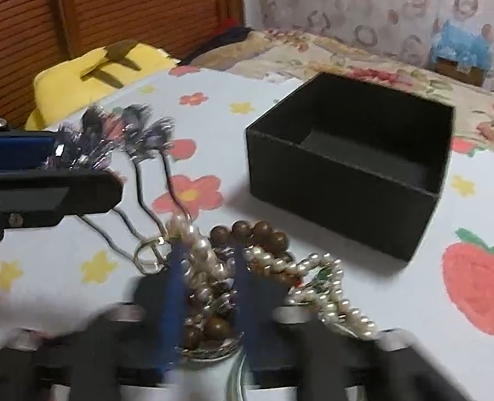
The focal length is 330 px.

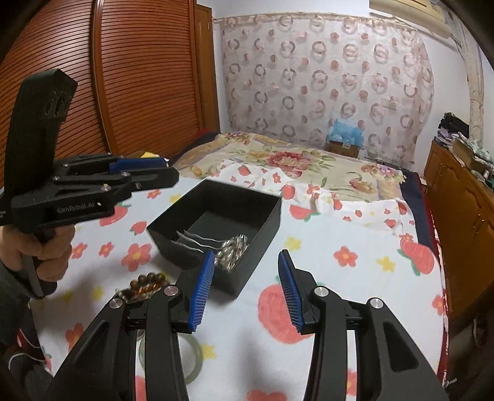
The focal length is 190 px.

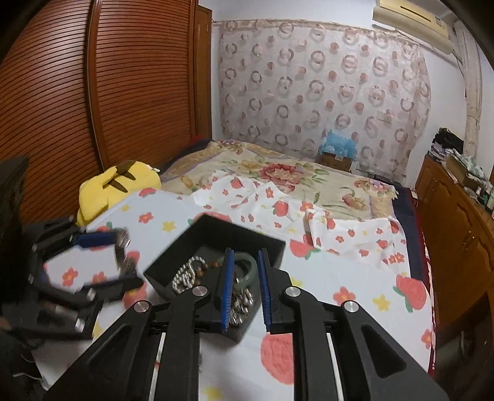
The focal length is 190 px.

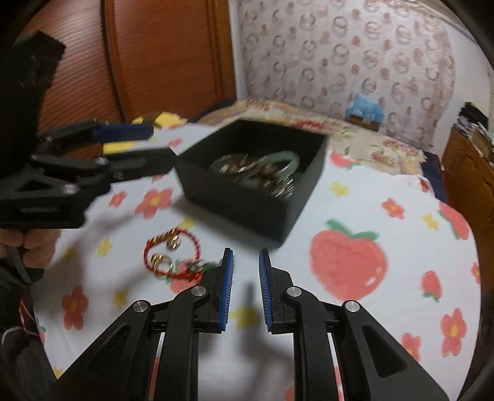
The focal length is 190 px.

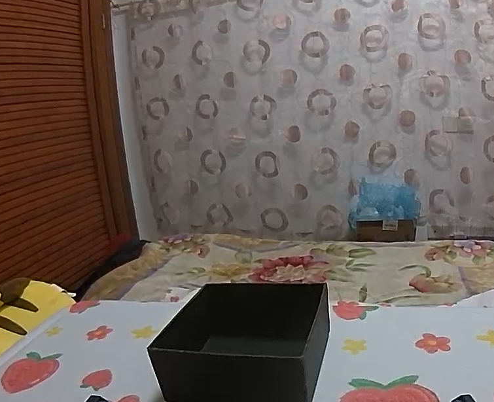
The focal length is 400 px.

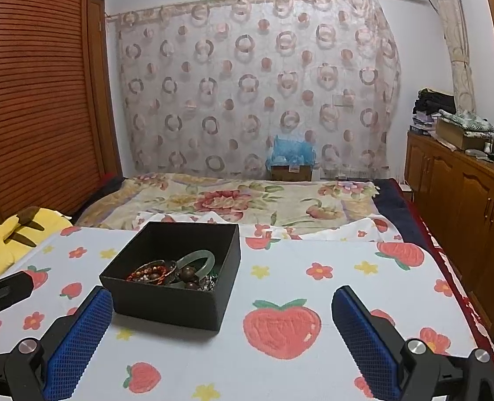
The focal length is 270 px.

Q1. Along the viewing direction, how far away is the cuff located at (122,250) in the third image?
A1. Close to 0.144 m.

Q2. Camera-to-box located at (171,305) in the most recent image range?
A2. 0.241 m or so.

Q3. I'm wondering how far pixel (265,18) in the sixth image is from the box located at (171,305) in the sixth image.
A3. 2.141 m or so.

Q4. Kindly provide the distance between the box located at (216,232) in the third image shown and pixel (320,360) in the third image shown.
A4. Just about 0.243 m.

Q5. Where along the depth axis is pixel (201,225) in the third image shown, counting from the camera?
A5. Roughly 0.274 m from the viewpoint.

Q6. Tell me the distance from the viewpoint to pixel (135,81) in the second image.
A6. It's roughly 0.710 m from the lens.

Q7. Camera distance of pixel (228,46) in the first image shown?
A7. The camera is 1.167 m from pixel (228,46) in the first image shown.

